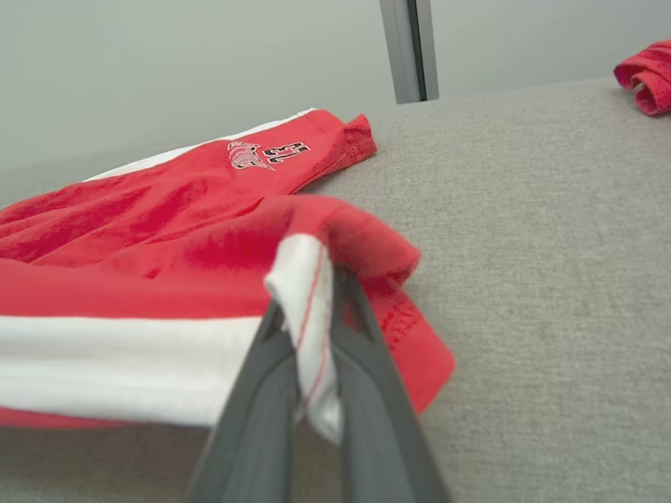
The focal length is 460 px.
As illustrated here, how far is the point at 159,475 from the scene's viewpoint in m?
0.165

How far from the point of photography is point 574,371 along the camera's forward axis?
0.157 meters

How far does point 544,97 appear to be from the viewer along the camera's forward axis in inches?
13.41

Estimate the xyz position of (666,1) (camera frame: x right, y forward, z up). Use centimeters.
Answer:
(38.7, 52.2, 29.3)

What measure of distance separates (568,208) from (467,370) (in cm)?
10.6

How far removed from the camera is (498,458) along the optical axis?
5.60 inches

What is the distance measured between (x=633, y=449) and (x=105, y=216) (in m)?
0.291

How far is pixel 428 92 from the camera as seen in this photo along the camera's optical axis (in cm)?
65.7

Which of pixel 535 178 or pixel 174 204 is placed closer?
pixel 535 178

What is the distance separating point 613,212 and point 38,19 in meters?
0.886

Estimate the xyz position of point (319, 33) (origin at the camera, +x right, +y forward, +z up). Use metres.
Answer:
(-0.023, 0.638, 0.310)

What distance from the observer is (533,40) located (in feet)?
1.914

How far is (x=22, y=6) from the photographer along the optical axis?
28.17 inches

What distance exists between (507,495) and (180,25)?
2.429ft

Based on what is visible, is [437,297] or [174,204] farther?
[174,204]

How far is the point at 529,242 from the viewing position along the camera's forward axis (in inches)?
8.21

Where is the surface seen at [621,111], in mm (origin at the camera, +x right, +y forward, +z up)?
(183, 292, 91)

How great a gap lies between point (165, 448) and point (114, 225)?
0.151 metres

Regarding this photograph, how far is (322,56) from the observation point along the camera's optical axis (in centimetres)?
65.8

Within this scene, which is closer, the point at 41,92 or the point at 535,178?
the point at 535,178

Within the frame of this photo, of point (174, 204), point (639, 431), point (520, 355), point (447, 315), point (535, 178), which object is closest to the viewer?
point (639, 431)

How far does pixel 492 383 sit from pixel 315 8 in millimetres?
602

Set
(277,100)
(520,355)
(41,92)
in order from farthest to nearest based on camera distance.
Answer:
(41,92)
(277,100)
(520,355)
